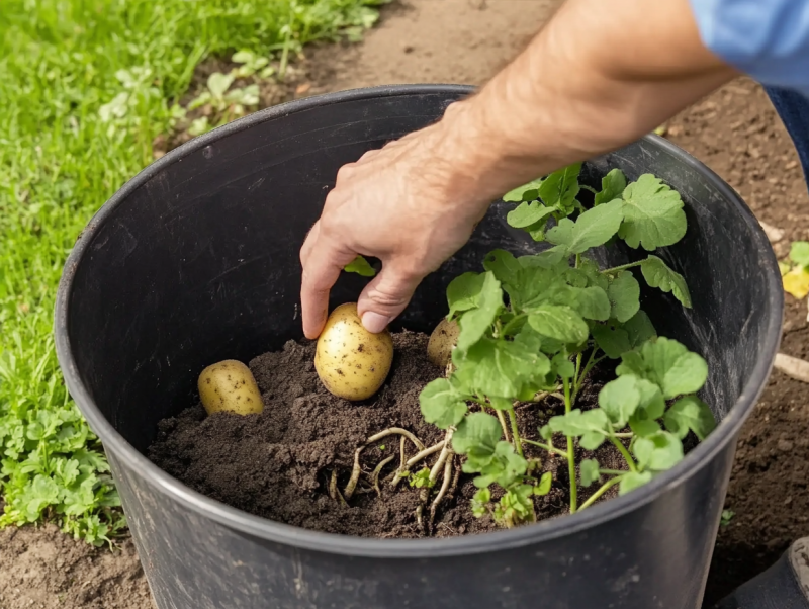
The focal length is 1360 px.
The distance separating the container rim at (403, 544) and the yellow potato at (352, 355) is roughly 0.32 m.
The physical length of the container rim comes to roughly 0.42 m.
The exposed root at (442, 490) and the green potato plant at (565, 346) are 0.15 m apart.
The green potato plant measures 0.18 m across.
